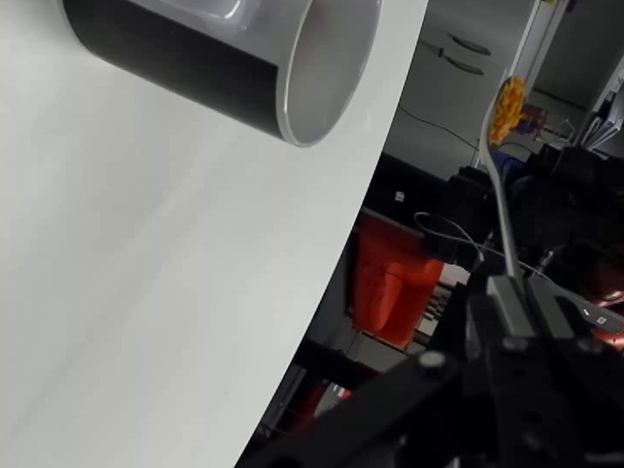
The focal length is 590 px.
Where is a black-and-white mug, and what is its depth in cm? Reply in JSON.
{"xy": [232, 15], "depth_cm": 18.8}
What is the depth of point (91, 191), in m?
0.290
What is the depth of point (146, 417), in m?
0.465
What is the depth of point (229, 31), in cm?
20.5
